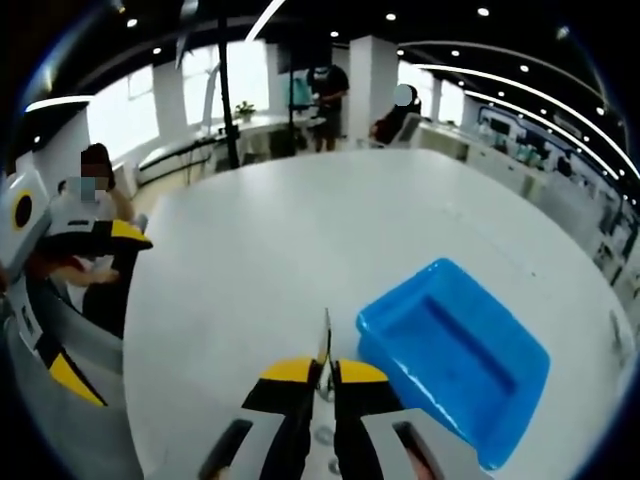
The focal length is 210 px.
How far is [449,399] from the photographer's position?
0.131 metres

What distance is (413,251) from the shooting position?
0.935 feet

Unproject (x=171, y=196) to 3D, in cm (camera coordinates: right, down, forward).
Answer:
(-40.9, -15.8, 45.1)

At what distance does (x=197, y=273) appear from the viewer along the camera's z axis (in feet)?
0.814

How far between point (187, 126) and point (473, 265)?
4078 mm

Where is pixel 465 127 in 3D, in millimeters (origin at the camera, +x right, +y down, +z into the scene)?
(3792, -3394, 3928)

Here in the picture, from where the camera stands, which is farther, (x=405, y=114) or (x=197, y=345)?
(x=405, y=114)

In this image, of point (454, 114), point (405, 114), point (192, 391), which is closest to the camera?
point (192, 391)

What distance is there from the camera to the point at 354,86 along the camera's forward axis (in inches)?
105.94

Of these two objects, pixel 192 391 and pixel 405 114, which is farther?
pixel 405 114

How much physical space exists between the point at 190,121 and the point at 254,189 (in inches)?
143.24

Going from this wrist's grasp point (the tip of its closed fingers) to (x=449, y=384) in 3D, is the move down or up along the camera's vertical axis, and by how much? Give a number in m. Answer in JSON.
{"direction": "down", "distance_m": 0.057}

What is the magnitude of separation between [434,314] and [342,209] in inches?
9.33

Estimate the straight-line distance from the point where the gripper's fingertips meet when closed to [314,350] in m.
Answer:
0.062

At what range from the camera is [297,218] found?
34.3 cm

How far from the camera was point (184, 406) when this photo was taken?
124mm

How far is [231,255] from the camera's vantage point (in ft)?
0.904

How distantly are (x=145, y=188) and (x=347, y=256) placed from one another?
13.041ft

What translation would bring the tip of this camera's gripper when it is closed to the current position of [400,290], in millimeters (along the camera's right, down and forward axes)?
(60, -32, 41)

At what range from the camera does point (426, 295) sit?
0.212 metres

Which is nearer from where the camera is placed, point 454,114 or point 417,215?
point 417,215

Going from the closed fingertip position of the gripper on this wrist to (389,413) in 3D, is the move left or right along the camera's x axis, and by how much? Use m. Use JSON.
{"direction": "right", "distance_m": 0.017}

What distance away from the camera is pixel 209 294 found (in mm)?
224

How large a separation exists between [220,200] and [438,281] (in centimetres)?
42.4

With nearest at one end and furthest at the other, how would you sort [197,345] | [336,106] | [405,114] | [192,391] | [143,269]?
[192,391] → [197,345] → [143,269] → [405,114] → [336,106]

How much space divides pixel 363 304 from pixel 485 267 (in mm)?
216

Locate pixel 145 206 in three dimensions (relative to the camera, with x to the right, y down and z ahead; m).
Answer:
(-2.314, -0.632, 1.995)
